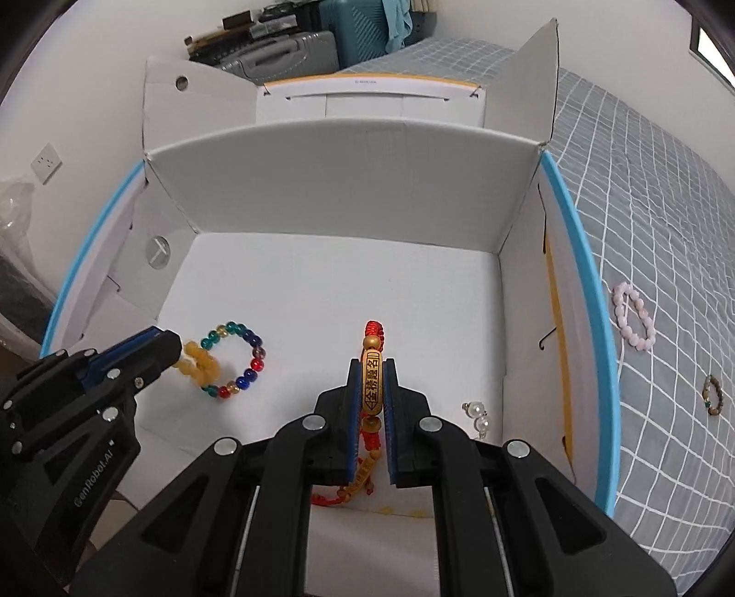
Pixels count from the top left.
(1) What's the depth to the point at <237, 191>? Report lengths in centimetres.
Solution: 22 centimetres
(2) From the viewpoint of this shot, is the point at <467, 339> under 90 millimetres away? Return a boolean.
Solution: false
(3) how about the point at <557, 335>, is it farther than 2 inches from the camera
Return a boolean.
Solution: true
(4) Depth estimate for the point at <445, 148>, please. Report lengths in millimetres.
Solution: 161 millimetres
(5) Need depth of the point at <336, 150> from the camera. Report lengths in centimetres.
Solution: 18 centimetres
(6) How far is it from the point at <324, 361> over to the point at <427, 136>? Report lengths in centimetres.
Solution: 17 centimetres
